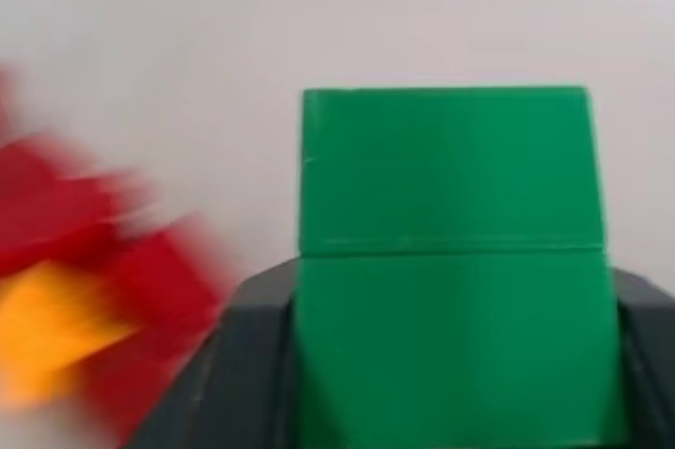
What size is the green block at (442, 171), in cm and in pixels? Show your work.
Physical span ≈ 3.1 cm
Opposite edges: (303, 173), (596, 169)
Span in pixels = sqrt((596 - 303)^2 + (173 - 169)^2) = 293 px
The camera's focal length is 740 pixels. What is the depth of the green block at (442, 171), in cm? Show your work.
Distance = focal length * physical span / span in pixels = 740 * 3.1 / 293 = 7.8 cm
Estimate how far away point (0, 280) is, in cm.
24.3
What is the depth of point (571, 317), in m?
0.072
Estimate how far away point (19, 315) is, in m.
0.232
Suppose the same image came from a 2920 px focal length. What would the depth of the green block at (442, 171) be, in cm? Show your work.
Distance = focal length * physical span / span in pixels = 2920 * 3.1 / 293 = 30.9 cm
